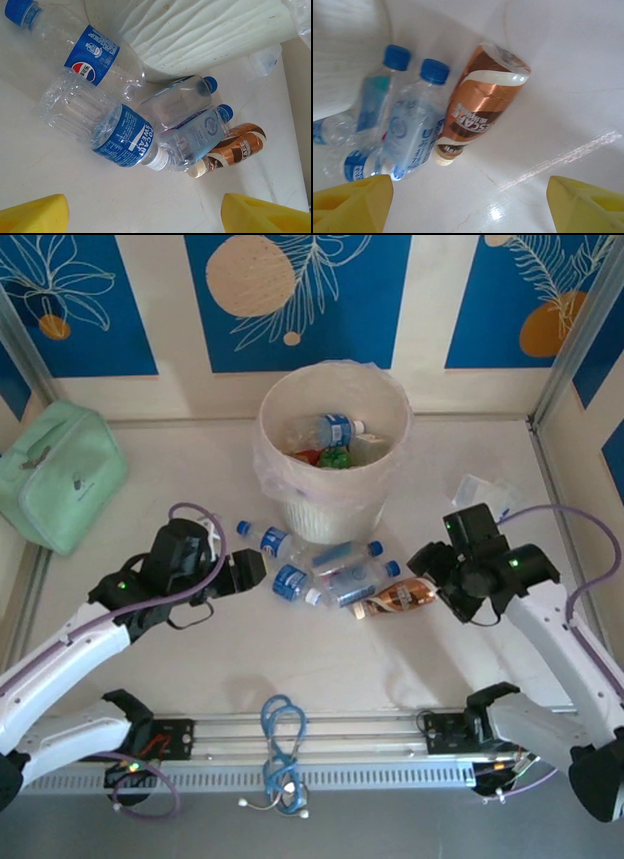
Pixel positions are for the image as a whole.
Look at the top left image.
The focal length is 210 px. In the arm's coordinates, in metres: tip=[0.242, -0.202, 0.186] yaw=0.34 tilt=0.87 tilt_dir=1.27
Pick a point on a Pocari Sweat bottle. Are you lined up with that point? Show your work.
Pocari Sweat bottle: pixel (119, 135)
Where the gripper would land if lowered straight down: (55, 185)
Offset right in the picture ≈ 0.044 m
Offset up in the picture ≈ 0.050 m
Picture right, in the arm's axes = (cos(yaw), sin(yaw)) = (cos(0.34), sin(0.34)) = (0.943, 0.333)
Picture up, in the arm's axes = (-sin(yaw), cos(yaw)) = (-0.333, 0.943)
Move = offset right × picture right + offset up × picture up = 0.044 × (0.943, 0.333) + 0.050 × (-0.333, 0.943) = (0.025, 0.062) m
Target = tip + move = (0.242, -0.202) + (0.025, 0.062) = (0.267, -0.140) m
Distance to move = √(0.025² + 0.062²) = 0.067 m
Lined up (within 0.02 m)? 0.067 ≥ 0.02, so no
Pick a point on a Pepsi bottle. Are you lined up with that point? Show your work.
Pepsi bottle: pixel (91, 53)
Where the gripper would land if lowered straight down: (55, 185)
Offset right in the picture ≈ 0.011 m
Offset up in the picture ≈ 0.134 m
Picture right, in the arm's axes = (cos(yaw), sin(yaw)) = (cos(0.34), sin(0.34)) = (0.943, 0.333)
Picture up, in the arm's axes = (-sin(yaw), cos(yaw)) = (-0.333, 0.943)
Move = offset right × picture right + offset up × picture up = 0.011 × (0.943, 0.333) + 0.134 × (-0.333, 0.943) = (-0.034, 0.130) m
Target = tip + move = (0.242, -0.202) + (-0.034, 0.130) = (0.208, -0.072) m
Distance to move = √((-0.034)² + 0.130²) = 0.134 m
Lined up (within 0.02 m)? 0.134 ≥ 0.02, so no
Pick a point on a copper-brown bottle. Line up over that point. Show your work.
Copper-brown bottle: pixel (236, 146)
Where the gripper would land if lowered straight down: (55, 185)
Offset right in the picture ≈ 0.264 m
Offset up in the picture ≈ 0.053 m
Picture right, in the arm's axes = (cos(yaw), sin(yaw)) = (cos(0.34), sin(0.34)) = (0.943, 0.333)
Picture up, in the arm's axes = (-sin(yaw), cos(yaw)) = (-0.333, 0.943)
Move = offset right × picture right + offset up × picture up = 0.264 × (0.943, 0.333) + 0.053 × (-0.333, 0.943) = (0.231, 0.138) m
Target = tip + move = (0.242, -0.202) + (0.231, 0.138) = (0.473, -0.064) m
Distance to move = √(0.231² + 0.138²) = 0.269 m
Lined up before the move (within 0.02 m)? 0.269 ≥ 0.02, so no
